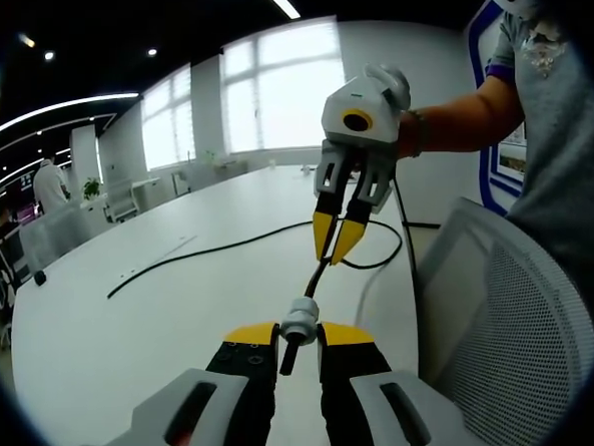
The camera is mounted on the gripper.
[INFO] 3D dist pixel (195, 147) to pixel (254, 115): 4 ft.
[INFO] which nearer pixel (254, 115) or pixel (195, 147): Pixel (254, 115).
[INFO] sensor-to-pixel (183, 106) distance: 10 ft.
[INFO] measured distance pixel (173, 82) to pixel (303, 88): 9 ft.
